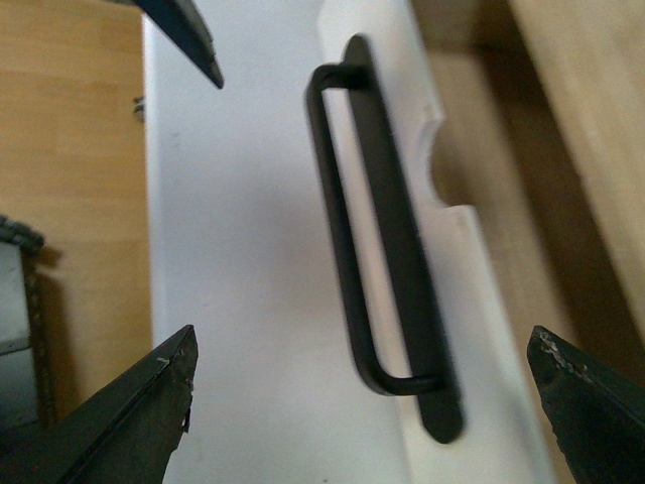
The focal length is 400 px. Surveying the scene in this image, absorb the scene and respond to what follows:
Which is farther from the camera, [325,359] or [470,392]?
[325,359]

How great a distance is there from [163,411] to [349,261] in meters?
0.107

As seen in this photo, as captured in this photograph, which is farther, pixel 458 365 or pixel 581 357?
pixel 458 365

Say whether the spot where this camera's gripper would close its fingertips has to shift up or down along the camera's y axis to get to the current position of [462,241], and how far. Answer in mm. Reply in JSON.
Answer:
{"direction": "up", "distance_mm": 25}

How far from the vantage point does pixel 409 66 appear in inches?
7.36

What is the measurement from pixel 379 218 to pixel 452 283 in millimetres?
54

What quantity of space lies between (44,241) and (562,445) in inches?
45.16

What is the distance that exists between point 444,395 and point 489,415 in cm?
2.0

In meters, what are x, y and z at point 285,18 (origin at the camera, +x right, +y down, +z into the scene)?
(-0.041, -0.250, 0.436)

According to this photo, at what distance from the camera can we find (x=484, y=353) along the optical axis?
0.147 m

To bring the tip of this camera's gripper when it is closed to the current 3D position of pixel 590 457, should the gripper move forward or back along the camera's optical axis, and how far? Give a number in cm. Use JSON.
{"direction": "back", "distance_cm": 2.1}

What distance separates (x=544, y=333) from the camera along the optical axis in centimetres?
9.4

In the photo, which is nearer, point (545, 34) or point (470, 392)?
point (470, 392)

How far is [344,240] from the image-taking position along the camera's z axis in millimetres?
180

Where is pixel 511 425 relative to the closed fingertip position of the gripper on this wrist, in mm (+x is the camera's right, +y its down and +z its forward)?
(57, 39, 37)

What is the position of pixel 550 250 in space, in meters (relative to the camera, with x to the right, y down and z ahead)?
(0.153, 0.003, 0.267)

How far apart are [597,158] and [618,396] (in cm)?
14.3

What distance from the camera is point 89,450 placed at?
0.204ft

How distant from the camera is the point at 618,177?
0.177 meters

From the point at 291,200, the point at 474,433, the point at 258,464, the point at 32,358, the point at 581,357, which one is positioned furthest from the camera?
the point at 32,358

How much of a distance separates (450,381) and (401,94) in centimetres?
13.2

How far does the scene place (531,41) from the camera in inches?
8.18

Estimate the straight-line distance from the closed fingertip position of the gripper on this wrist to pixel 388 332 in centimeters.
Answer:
9.7

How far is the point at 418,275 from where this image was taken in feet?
0.571

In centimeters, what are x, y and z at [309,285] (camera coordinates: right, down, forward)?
(-1.1, 3.3, 33.8)

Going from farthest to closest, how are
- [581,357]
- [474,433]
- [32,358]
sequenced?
[32,358], [474,433], [581,357]

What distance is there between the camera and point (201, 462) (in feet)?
0.875
